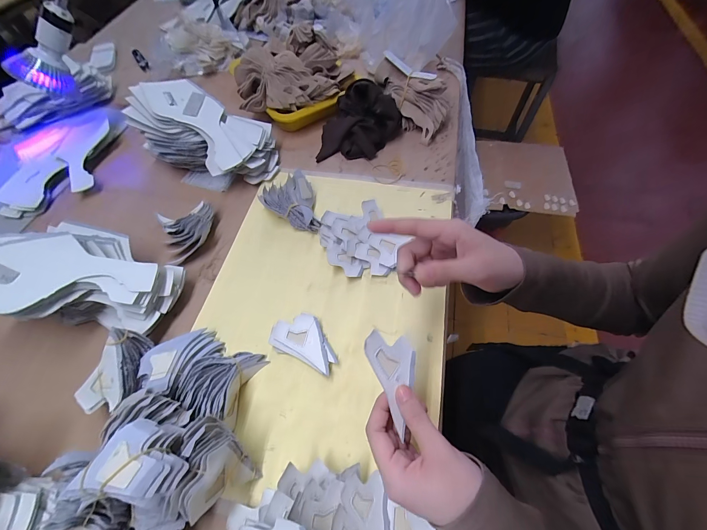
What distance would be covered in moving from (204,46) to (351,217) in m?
0.583

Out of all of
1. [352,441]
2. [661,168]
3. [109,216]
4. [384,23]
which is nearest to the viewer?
[352,441]

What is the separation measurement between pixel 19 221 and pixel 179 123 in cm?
31.5

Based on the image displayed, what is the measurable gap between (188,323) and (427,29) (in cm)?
69.5

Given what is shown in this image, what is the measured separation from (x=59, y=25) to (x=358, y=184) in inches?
19.93

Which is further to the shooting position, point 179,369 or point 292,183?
point 292,183

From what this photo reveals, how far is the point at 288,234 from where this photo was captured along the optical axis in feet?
1.475

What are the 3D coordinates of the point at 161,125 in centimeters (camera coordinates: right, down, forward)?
(-28.7, -20.9, 45.0)

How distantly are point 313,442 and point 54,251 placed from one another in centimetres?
36.8

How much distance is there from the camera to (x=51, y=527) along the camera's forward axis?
0.233 metres

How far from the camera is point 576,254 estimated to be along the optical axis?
1254 millimetres

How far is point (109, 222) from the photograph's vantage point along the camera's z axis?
0.483 meters

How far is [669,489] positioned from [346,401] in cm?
25.7

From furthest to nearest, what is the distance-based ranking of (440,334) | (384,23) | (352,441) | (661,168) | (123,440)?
(661,168) → (384,23) → (440,334) → (352,441) → (123,440)

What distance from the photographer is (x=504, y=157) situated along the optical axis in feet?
3.375

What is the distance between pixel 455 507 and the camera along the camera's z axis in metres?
0.208

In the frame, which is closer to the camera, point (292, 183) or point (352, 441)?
point (352, 441)

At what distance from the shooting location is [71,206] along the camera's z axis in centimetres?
49.8

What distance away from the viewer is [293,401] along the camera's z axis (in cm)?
34.5

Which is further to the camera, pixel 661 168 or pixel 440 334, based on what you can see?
pixel 661 168

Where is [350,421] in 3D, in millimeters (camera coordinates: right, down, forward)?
(-4, 172, 331)

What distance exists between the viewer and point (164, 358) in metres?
0.326

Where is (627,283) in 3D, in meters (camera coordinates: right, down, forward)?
(0.313, 0.021, 0.344)
